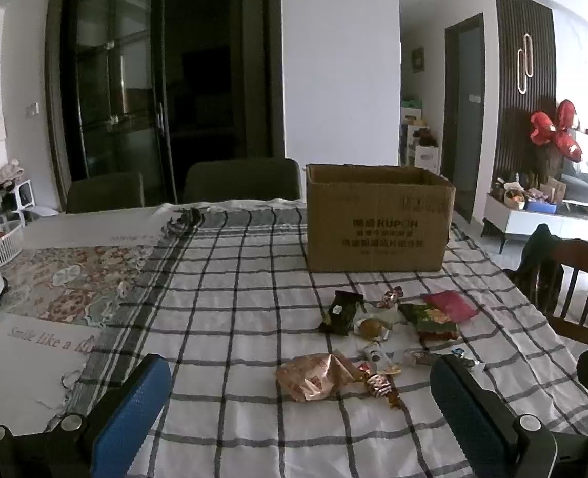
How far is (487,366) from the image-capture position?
29.6 cm

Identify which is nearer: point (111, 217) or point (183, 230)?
point (183, 230)

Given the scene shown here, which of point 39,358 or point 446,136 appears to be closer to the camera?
point 39,358

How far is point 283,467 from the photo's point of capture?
0.692 ft

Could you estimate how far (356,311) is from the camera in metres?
0.401

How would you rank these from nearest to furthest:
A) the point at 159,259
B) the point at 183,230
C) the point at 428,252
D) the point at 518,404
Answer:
the point at 518,404
the point at 428,252
the point at 159,259
the point at 183,230

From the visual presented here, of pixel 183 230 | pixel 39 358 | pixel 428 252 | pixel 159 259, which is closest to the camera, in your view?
pixel 39 358

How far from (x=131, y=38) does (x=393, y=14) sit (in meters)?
1.474

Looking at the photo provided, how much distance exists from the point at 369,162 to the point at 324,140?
0.869 ft

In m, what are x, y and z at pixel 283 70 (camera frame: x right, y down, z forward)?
(-0.057, -0.846, 1.415)

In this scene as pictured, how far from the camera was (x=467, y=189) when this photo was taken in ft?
9.397

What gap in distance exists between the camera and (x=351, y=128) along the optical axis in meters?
1.526

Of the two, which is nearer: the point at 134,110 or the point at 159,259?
the point at 159,259

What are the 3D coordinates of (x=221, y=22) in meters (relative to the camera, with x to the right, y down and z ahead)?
(-0.422, -1.266, 1.482)

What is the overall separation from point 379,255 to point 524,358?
10.79 inches

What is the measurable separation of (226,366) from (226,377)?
17 millimetres

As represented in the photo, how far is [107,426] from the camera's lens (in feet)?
0.199

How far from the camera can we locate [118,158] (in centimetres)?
174.4

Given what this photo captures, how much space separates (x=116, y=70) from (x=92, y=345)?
185.1 cm

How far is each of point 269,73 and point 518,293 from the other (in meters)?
1.489

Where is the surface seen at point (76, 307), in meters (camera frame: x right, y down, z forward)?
(-0.363, 0.106, 0.426)

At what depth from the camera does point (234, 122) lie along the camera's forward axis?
68.15 inches

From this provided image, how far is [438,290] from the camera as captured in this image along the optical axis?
449 mm
